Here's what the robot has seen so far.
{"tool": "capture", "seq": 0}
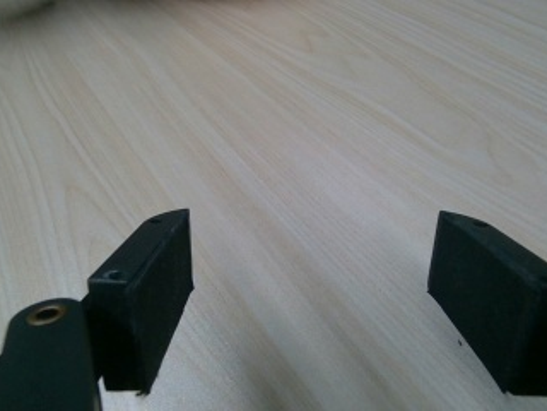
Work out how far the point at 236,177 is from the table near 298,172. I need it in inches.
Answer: 1.2
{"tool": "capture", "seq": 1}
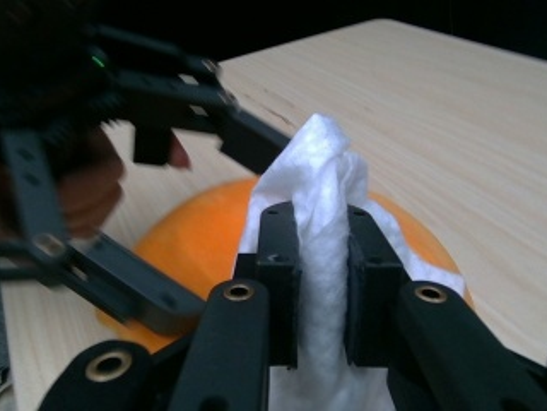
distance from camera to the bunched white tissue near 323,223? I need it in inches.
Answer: 3.3
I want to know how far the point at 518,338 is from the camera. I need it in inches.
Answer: 7.5
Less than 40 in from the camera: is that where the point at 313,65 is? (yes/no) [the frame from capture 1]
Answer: Yes
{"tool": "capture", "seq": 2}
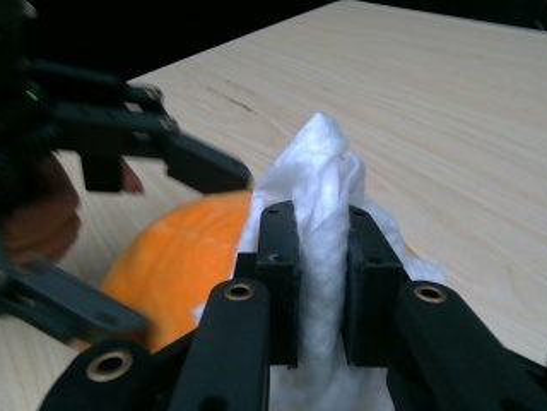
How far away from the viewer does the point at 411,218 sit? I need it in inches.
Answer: 9.5
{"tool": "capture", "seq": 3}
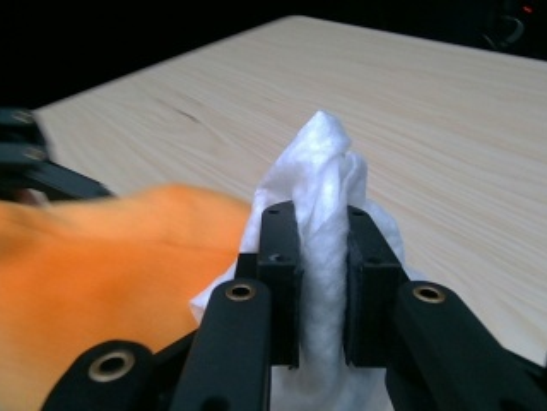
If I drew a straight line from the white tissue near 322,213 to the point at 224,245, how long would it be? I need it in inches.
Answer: 1.6
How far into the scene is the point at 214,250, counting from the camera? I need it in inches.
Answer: 4.6
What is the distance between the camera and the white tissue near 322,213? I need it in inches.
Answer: 3.6
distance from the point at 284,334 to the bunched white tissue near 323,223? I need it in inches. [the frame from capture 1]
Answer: 1.0
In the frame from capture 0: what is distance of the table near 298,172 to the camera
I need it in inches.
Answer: 7.0
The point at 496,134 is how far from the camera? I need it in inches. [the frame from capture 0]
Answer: 7.3
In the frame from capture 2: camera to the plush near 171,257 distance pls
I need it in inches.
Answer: 4.3
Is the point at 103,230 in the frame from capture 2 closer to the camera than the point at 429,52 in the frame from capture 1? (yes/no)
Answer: Yes
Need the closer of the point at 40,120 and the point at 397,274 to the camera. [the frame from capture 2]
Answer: point at 397,274
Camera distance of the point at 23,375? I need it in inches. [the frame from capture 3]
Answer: 3.7
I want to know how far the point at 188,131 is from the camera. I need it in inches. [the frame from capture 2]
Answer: 14.4
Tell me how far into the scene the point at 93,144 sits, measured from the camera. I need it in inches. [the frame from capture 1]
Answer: 6.6
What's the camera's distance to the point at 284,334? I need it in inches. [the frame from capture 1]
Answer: 2.9
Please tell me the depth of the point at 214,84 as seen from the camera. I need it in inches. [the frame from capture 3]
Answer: 18.5
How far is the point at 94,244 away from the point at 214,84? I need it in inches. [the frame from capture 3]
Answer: 15.3
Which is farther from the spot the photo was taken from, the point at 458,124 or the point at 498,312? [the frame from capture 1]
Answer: point at 458,124
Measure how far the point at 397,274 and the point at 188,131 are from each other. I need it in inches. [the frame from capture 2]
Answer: 12.8
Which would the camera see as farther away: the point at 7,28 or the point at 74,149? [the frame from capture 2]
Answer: point at 74,149
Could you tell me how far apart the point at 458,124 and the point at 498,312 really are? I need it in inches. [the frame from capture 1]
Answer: 8.3
